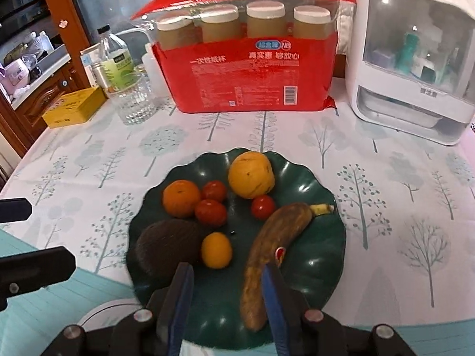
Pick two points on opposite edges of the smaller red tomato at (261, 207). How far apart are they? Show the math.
Actual size ≈ 2.8 cm
Opposite edges: (253, 216), (271, 198)
Size in pixels = √((271 − 253)² + (216 − 198)²) = 25 px
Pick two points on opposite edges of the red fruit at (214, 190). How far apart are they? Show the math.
Actual size ≈ 3.0 cm
Opposite edges: (202, 188), (226, 192)
Size in pixels = √((226 − 202)² + (192 − 188)²) = 24 px
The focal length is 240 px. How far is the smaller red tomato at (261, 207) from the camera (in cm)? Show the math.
Distance from the camera = focal length × actual size / size in pixels = 240 × 2.8 / 25 = 26.9 cm
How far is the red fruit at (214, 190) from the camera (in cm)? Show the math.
Distance from the camera = focal length × actual size / size in pixels = 240 × 3.0 / 24 = 30.0 cm
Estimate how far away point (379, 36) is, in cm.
23.2
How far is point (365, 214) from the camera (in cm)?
26.8
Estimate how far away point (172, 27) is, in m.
0.28
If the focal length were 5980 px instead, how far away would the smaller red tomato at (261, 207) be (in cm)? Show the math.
Distance from the camera = focal length × actual size / size in pixels = 5980 × 2.8 / 25 = 669.8 cm
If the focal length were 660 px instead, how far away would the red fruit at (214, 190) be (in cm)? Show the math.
Distance from the camera = focal length × actual size / size in pixels = 660 × 3.0 / 24 = 82.5 cm
